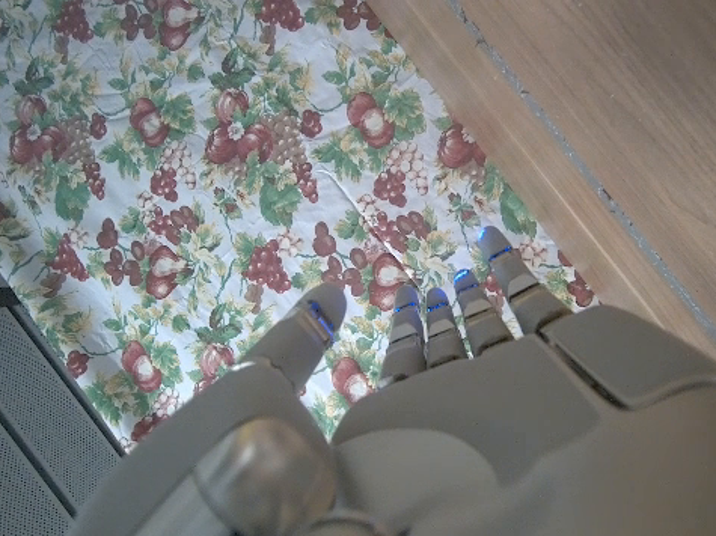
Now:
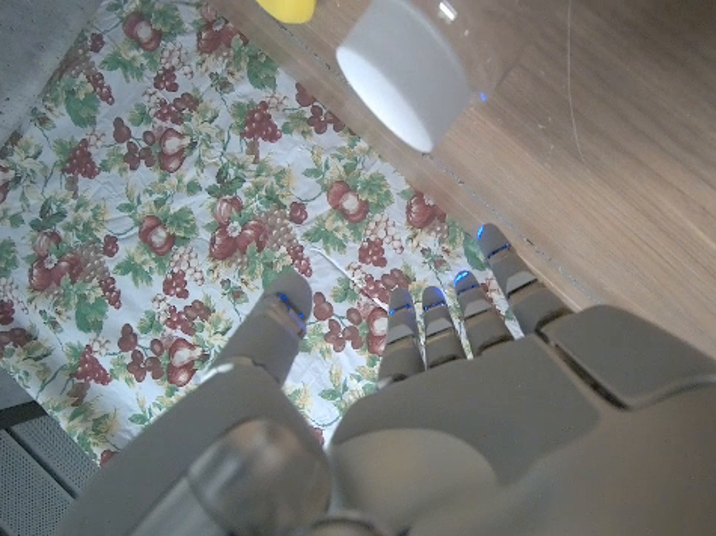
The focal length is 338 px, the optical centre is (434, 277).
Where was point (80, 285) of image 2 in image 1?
[62, 165]
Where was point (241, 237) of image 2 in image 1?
[243, 141]
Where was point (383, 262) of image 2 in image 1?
[402, 201]
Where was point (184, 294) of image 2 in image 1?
[173, 196]
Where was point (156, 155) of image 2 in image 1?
[157, 26]
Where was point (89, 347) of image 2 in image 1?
[67, 236]
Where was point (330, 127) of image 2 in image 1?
[363, 23]
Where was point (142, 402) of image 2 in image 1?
[117, 308]
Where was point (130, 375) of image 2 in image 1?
[107, 276]
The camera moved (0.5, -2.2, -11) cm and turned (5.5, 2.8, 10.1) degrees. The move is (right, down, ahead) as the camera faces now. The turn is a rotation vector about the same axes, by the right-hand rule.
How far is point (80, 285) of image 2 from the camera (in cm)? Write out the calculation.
Match in image 1: (62, 165)
Lens distortion: small, but non-square pixels can throw off triangulation
Depth ≈ 72.6 cm
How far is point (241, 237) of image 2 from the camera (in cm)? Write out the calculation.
Match in image 1: (243, 141)
Lens distortion: small, but non-square pixels can throw off triangulation
Depth ≈ 70.8 cm
